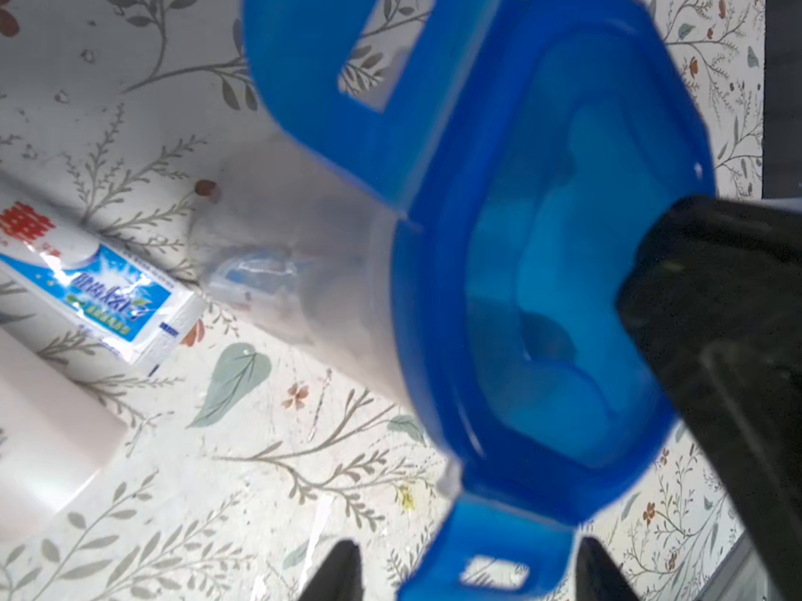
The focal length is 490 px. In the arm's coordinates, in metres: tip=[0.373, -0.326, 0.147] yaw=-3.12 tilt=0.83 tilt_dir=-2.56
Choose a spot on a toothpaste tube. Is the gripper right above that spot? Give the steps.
Toothpaste tube: at (109, 292)
Going straight down, the gripper lands at: (238, 411)
Offset right in the picture ≈ -0.039 m
Offset up in the picture ≈ 0.045 m
Picture right, in the arm's axes = (cos(yaw), sin(yaw)) = (cos(-3.12), sin(-3.12)) = (-1.000, -0.022)
Picture up, in the arm's axes = (-sin(yaw), cos(yaw)) = (0.022, -1.000)
Move = offset right × picture right + offset up × picture up = -0.039 × (-1.000, -0.022) + 0.045 × (0.022, -1.000) = (0.040, -0.044) m
Goal = tip + move = (0.373, -0.326) + (0.040, -0.044) = (0.413, -0.370) m
Length of the move = √(0.040² + (-0.044)²) = 0.059 m
Lined up (within 0.02 m)? 0.059 ≥ 0.02, so no
